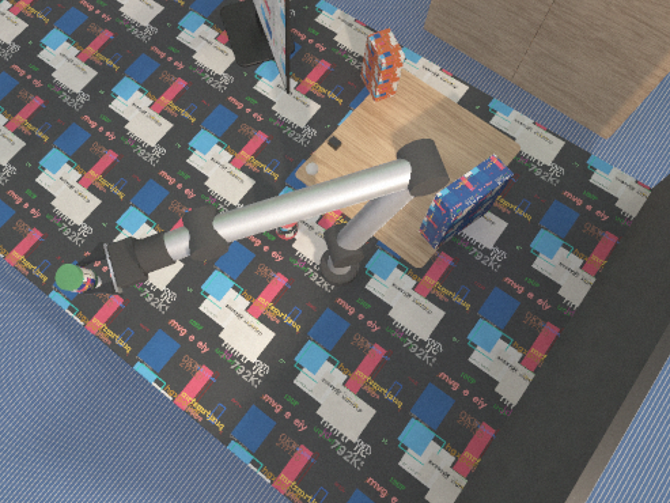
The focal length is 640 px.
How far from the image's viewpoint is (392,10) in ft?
9.041

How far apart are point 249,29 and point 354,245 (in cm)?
79.9

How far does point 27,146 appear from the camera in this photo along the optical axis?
5.304 feet

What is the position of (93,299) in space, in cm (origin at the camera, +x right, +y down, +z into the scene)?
(-58.2, 11.7, 148.6)

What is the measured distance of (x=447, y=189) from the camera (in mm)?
1410

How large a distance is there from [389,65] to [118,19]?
80.8 centimetres

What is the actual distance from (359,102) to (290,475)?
0.956m

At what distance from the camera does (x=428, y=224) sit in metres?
1.530

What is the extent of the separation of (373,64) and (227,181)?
47.3cm

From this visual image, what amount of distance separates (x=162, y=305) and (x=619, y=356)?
95.5cm

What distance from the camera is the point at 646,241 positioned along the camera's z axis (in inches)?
54.83

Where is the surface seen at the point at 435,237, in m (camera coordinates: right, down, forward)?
(0.233, -0.034, 1.539)

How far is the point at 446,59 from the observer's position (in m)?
2.682

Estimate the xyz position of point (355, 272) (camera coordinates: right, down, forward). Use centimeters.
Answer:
(4.6, 4.9, 151.8)

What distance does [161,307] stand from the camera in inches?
58.72

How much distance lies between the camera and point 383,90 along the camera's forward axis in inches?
66.35

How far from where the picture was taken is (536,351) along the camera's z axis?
1519 mm

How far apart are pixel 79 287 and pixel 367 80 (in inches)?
37.94
